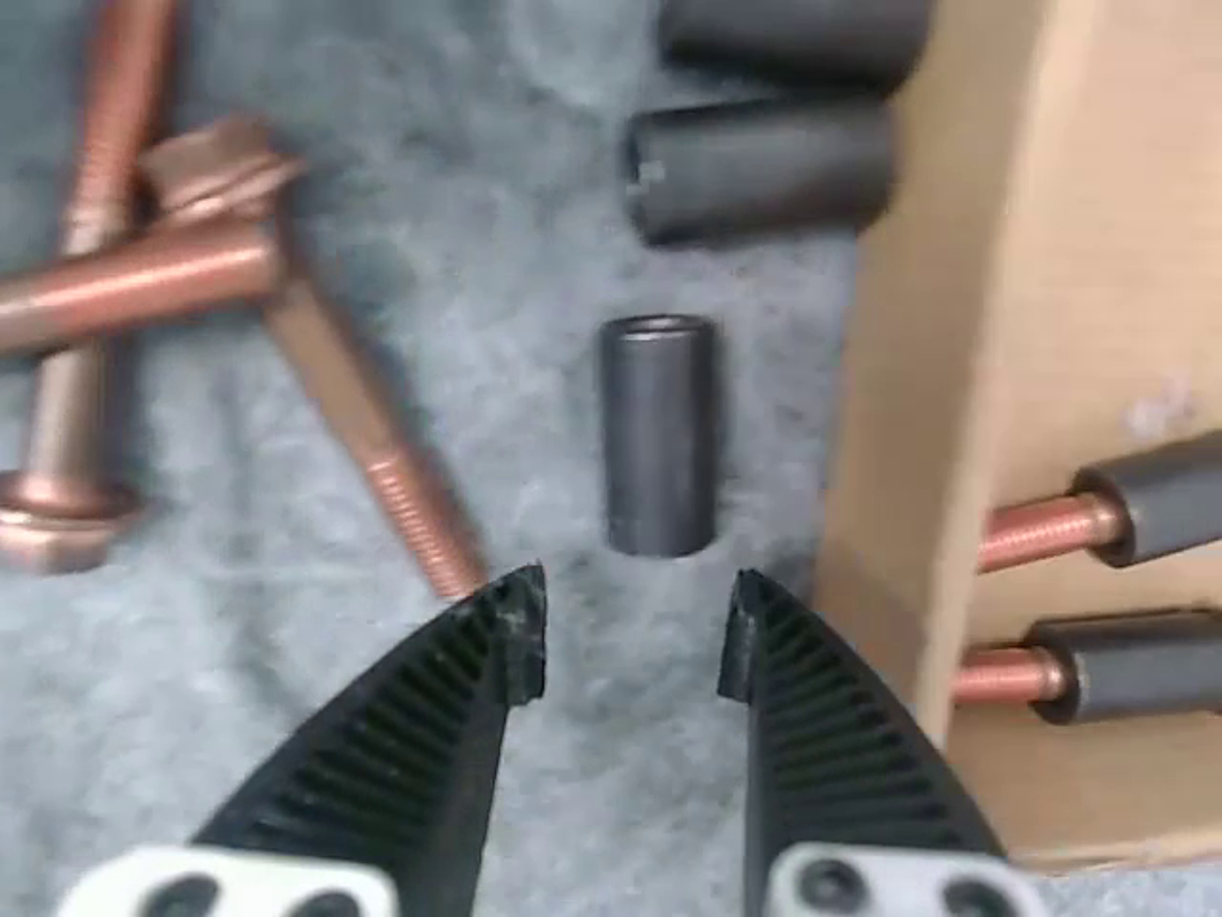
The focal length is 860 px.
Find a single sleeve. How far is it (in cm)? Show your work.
Location: (659, 459)
Endpoints: (660, 316), (660, 556)
Span in pixels = 556 - 316 = 240 px
Actual span ~ 3.8 cm
Depth = focal length * actual span / span in pixels = 860 * 3.8 / 240 = 13.6 cm
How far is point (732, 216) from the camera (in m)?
0.126
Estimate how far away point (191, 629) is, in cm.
13.5
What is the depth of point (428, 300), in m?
0.130
